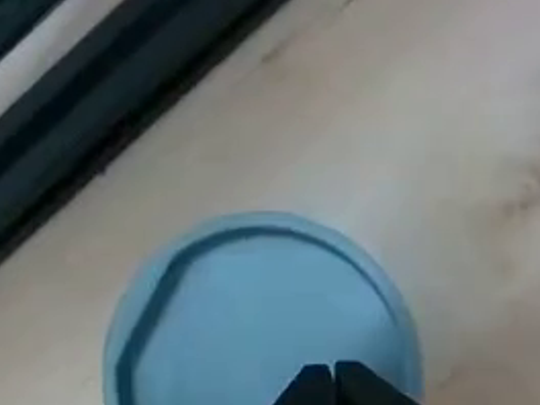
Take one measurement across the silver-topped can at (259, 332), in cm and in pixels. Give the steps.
Actual span ~ 6.2 cm
Edges: (106, 403), (385, 275)
Span in pixels = sqrt((385 - 106)**2 + (403 - 275)**2) = 307 px
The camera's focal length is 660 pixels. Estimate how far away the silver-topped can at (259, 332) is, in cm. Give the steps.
Distance from the camera = focal length * actual span / span in pixels = 660 * 6.2 / 307 = 13.3 cm
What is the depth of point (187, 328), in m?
0.140
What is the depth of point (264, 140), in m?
0.171
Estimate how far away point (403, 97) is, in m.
0.165
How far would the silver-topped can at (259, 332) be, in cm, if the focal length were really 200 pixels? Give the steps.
Distance from the camera = focal length * actual span / span in pixels = 200 * 6.2 / 307 = 4.0 cm
